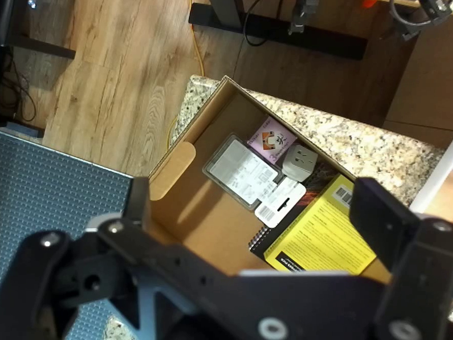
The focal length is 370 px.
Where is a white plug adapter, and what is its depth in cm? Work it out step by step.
Pixel: (300, 162)
Edge pixels: (284, 156), (313, 170)
Size in pixels = √((313 − 284)² + (170 − 156)²) = 32 px
True size ≈ 5.4 cm
Distance = focal length × true size / size in pixels = 370 × 5.4 / 32 = 62.4 cm
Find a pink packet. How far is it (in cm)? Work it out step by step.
Pixel: (271, 139)
Edge pixels: (257, 128), (284, 151)
Size in pixels = √((284 − 257)² + (151 − 128)²) = 35 px
True size ≈ 6.1 cm
Distance = focal length × true size / size in pixels = 370 × 6.1 / 35 = 64.5 cm
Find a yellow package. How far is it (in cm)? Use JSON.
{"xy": [321, 232], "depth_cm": 67.0}
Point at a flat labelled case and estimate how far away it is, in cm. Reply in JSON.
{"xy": [239, 170], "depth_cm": 70.1}
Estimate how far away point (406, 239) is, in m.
0.124
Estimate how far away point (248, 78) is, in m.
1.551
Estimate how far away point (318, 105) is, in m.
1.501
